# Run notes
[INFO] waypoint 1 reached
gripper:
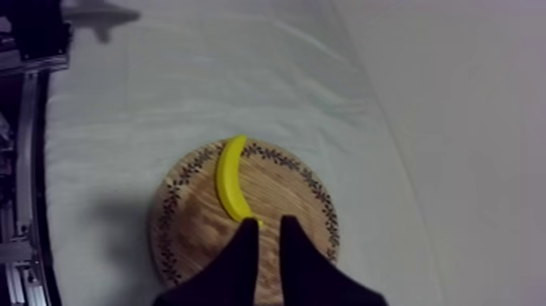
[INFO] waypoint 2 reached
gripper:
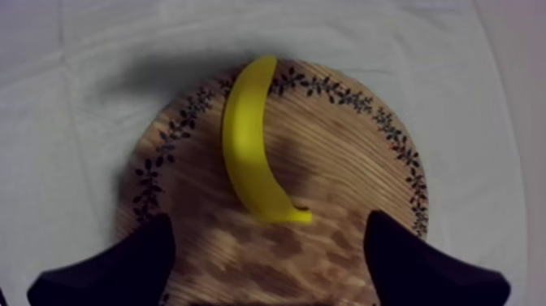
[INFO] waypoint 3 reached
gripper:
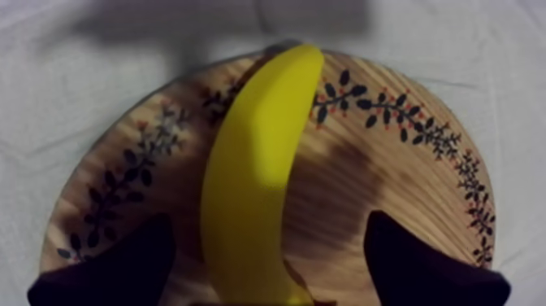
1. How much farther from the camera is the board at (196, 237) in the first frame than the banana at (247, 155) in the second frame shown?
8.0 inches.
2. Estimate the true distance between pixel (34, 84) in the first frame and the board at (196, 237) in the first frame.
14.6 inches.
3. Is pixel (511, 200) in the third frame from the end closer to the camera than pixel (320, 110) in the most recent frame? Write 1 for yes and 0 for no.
0
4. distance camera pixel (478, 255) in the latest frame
7.5 inches.
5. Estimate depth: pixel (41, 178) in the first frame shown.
14.4 inches.
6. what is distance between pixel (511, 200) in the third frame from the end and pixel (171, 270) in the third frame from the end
23.1 inches.
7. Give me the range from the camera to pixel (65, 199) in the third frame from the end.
14.7 inches.
